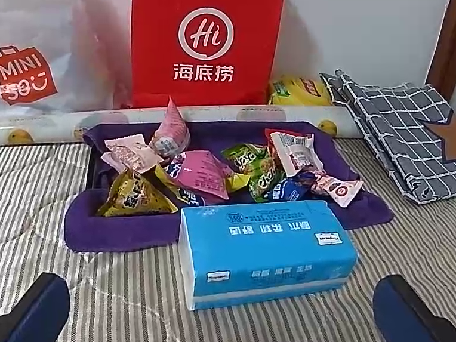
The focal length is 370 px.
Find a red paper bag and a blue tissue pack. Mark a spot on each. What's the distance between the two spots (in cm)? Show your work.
Red paper bag: at (205, 17), depth ≈ 51.5 cm
Blue tissue pack: at (239, 254), depth ≈ 30.5 cm
Offset in the image plane ≈ 30.3 cm
Depth offset = 51.5 − 30.5 = 21.0 cm
Straight-line distance = √(offset in the image plane² + depth offset²) = √(30.3² + 21.0²) = 36.9 cm
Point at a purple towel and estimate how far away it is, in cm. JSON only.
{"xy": [93, 233], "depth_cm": 35.1}
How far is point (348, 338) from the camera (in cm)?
30.0
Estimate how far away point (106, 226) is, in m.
0.351
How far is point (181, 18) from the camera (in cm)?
51.2
